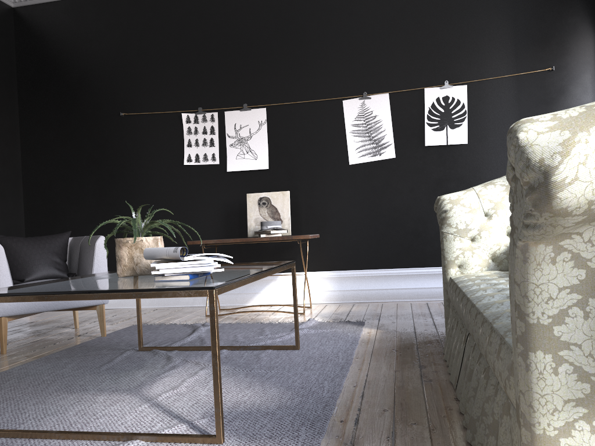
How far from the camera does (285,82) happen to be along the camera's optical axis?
5.36 metres

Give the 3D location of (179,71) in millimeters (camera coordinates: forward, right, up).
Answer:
(5590, -1277, 1754)

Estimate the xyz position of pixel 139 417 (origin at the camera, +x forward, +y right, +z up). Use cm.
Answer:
(215, -66, -77)

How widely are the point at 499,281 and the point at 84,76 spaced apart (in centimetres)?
512

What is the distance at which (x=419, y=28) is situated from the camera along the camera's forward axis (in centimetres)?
509

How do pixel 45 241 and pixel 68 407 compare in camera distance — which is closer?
pixel 68 407

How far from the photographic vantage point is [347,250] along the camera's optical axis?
5.26 meters

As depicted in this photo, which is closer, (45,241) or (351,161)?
(45,241)

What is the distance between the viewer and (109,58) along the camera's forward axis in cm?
575

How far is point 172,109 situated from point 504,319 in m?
4.74

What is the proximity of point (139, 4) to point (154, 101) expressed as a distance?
1095 millimetres

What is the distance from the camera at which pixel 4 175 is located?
18.8 ft

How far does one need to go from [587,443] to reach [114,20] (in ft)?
19.8

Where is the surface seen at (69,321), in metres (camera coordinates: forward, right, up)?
(4.97, -2.20, -0.85)

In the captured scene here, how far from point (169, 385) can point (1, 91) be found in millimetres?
4741

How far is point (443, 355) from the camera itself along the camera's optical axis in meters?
2.93

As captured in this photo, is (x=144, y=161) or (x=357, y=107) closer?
(x=357, y=107)

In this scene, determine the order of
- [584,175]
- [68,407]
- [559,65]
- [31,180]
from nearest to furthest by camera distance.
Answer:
[584,175] < [68,407] < [559,65] < [31,180]

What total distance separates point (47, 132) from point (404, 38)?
4088 mm

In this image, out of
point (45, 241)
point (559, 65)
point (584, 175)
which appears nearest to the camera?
point (584, 175)

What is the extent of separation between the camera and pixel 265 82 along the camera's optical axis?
17.7 feet

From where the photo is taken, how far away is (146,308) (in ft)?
18.5

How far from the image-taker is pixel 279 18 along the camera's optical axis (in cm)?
537
